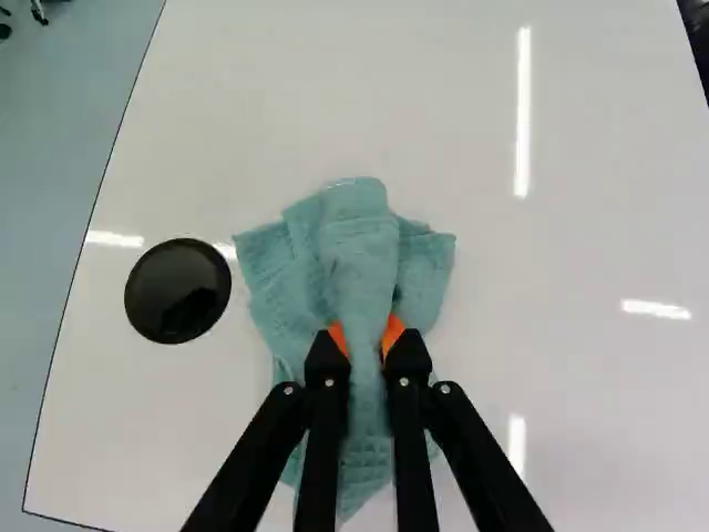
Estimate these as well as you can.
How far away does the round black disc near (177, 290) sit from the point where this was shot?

9 inches

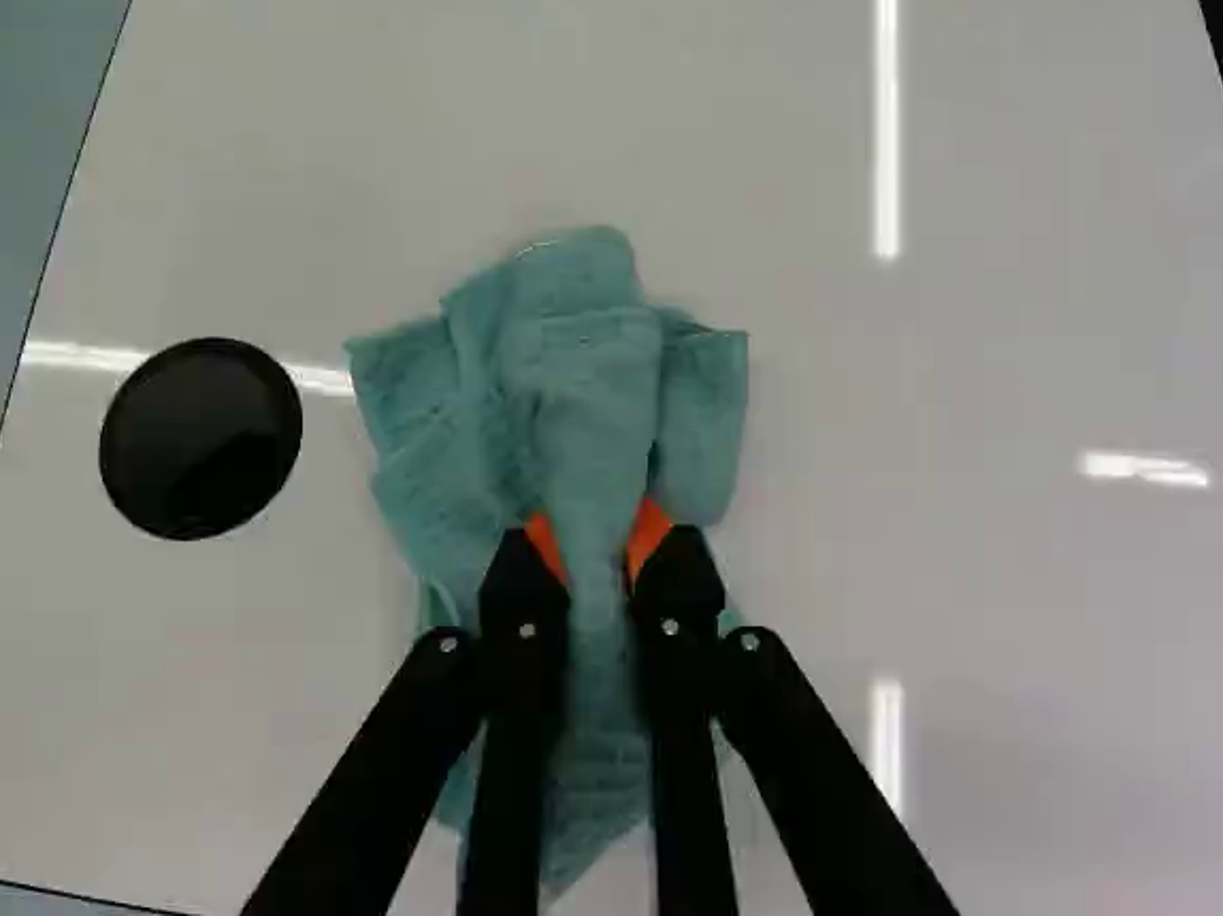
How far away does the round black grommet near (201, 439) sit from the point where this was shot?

9 inches

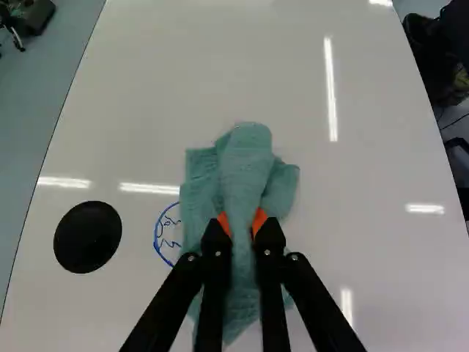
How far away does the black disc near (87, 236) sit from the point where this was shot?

9 inches

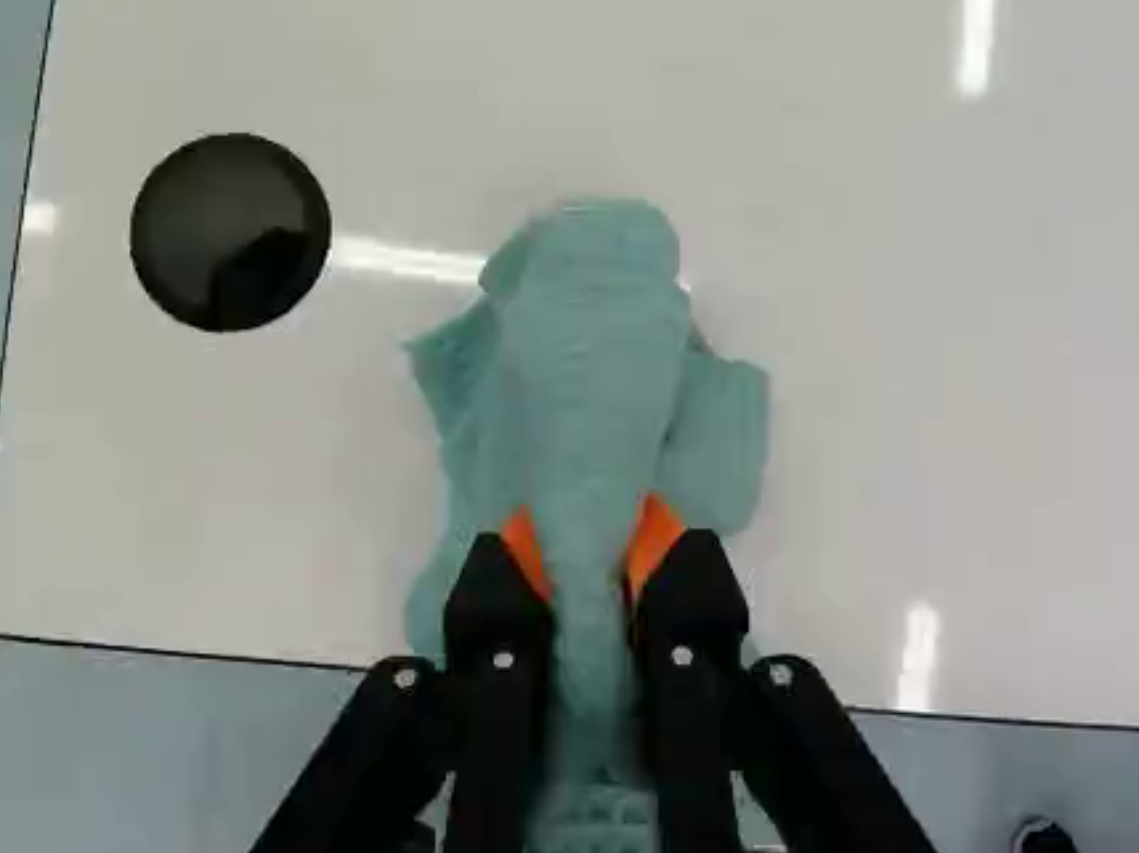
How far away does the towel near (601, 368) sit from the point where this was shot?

6 inches

